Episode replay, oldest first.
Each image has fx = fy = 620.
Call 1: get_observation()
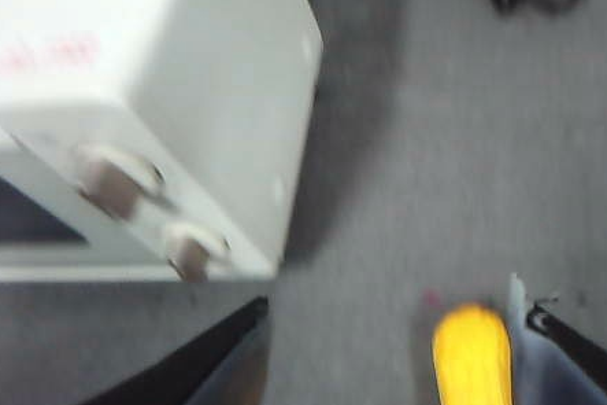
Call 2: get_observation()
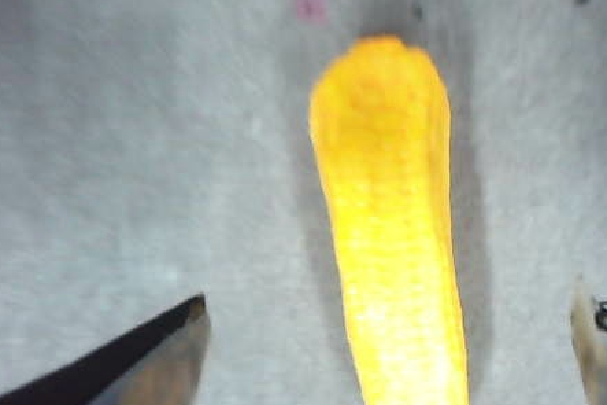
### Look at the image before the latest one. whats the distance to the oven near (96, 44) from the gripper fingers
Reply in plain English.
That's about 0.189 metres.

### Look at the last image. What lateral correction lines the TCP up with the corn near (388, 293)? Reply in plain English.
Probably 0.002 metres left.

